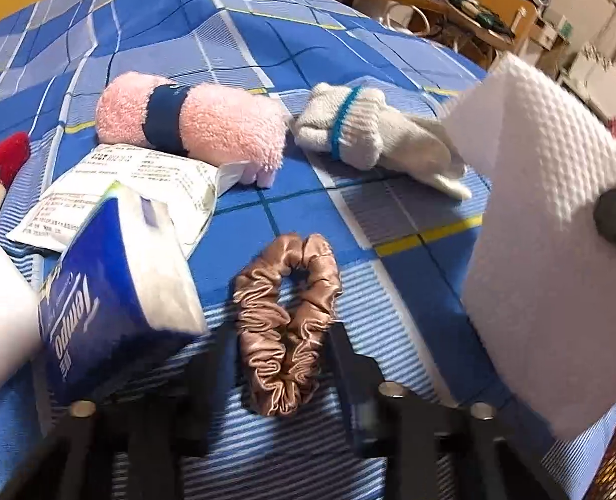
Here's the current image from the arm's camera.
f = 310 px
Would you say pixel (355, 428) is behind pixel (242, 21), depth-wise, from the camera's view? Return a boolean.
false
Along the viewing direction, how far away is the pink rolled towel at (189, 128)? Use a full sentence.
The pink rolled towel at (189, 128) appears at a camera distance of 14.3 centimeters.
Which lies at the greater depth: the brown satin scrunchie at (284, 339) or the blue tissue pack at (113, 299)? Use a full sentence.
Of the brown satin scrunchie at (284, 339) and the blue tissue pack at (113, 299), the one farther from the camera is the brown satin scrunchie.
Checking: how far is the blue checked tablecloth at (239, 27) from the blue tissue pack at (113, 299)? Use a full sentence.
The distance of the blue checked tablecloth at (239, 27) from the blue tissue pack at (113, 299) is about 31.1 centimeters.
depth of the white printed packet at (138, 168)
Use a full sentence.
Looking through the camera, the white printed packet at (138, 168) is about 13.4 centimeters away.
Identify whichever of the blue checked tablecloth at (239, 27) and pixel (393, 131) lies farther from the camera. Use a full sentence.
Checking the blue checked tablecloth at (239, 27) against pixel (393, 131), the farther from the camera turns out to be the blue checked tablecloth at (239, 27).
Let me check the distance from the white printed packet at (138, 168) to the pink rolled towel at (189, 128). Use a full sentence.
The Euclidean distance from the white printed packet at (138, 168) to the pink rolled towel at (189, 128) measures 3.4 centimeters.
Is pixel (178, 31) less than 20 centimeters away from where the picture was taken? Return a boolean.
false
